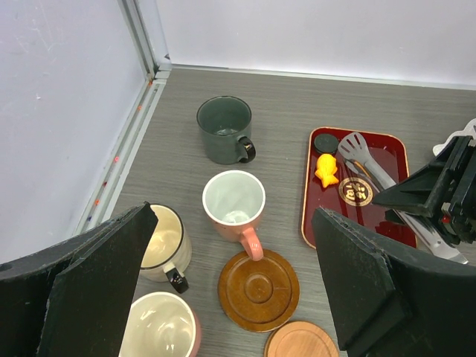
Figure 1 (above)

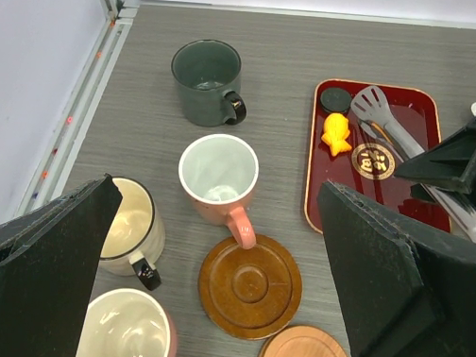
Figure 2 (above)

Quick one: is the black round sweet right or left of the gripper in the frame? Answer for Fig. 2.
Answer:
Right
